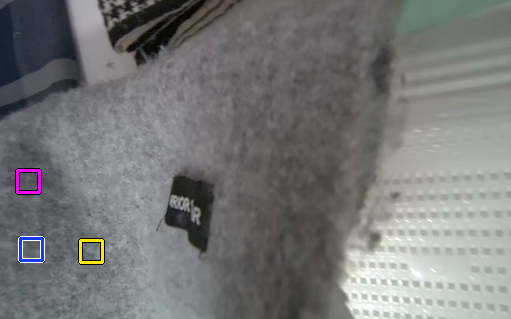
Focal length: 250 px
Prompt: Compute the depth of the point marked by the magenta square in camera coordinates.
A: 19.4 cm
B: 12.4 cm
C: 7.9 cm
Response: B

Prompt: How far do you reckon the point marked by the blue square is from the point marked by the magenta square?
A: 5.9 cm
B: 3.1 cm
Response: B

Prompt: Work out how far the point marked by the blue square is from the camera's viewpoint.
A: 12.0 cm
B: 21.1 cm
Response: A

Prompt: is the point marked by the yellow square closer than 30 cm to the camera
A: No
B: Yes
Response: B

